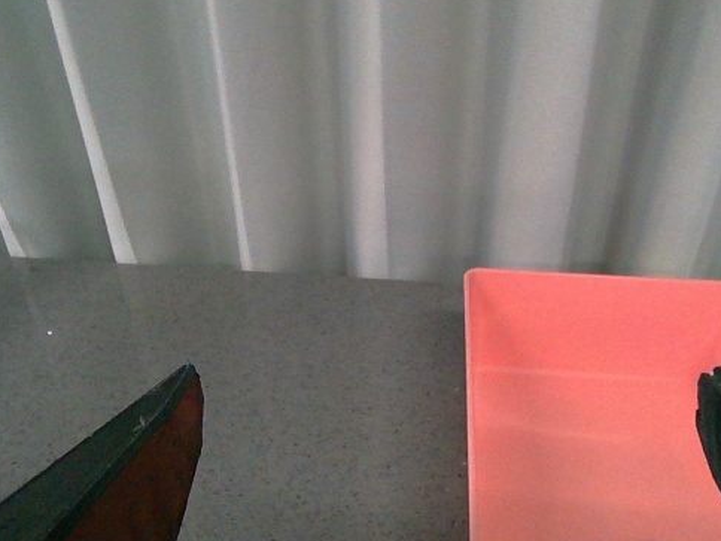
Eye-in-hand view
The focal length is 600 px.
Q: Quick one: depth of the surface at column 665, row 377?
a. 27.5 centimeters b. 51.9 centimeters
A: b
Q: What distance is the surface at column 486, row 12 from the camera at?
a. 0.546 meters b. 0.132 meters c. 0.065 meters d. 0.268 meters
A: a
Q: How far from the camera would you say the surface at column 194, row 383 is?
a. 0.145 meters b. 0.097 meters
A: b
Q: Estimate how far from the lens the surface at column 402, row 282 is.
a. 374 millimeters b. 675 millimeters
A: b
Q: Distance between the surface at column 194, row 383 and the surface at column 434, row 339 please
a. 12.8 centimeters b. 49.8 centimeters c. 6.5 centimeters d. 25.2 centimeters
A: b
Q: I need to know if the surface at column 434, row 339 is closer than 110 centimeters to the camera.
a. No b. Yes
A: b
